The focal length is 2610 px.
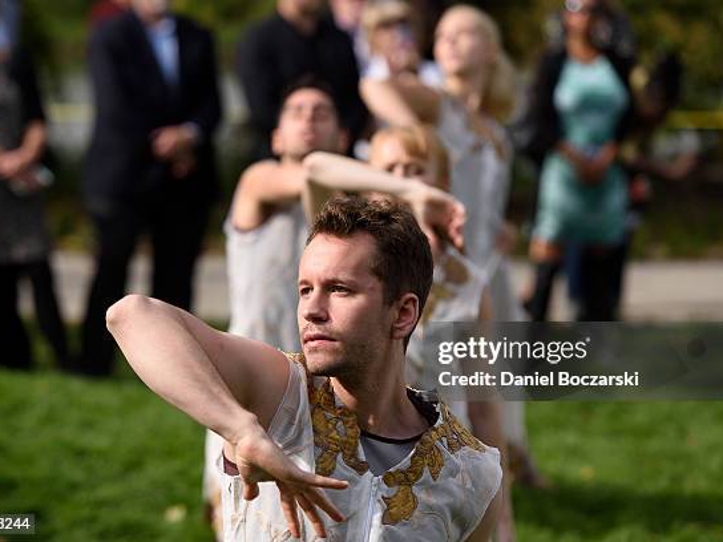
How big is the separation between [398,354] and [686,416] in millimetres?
8434

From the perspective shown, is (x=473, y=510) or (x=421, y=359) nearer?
(x=473, y=510)

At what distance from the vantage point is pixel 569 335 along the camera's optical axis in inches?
466

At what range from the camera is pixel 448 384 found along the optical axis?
8.03 metres

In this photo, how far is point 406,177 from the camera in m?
7.93

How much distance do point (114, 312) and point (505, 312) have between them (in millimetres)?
6308

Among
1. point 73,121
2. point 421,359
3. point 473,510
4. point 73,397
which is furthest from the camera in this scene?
point 73,121

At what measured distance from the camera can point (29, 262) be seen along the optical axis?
14194 millimetres

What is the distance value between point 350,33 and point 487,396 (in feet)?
24.0

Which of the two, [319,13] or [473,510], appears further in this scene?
[319,13]

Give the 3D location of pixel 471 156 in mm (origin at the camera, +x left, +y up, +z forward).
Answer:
(-426, 447, 10166)

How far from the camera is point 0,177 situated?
1395 cm

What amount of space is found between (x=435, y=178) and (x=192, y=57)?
6356 millimetres

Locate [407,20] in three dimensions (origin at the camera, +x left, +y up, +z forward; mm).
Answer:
(-229, 1253, 13081)

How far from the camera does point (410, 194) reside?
688 centimetres

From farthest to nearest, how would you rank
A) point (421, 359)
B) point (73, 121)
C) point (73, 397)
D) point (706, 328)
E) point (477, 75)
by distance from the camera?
point (73, 121)
point (706, 328)
point (73, 397)
point (477, 75)
point (421, 359)

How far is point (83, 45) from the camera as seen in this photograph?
1016 inches

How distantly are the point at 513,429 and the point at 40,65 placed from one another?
14.5 m

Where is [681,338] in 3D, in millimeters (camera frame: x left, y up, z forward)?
(-1901, -399, 15556)

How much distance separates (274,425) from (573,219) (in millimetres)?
10514

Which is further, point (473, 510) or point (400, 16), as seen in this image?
point (400, 16)

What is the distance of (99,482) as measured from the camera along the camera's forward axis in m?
11.0

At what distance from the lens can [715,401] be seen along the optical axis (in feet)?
45.6
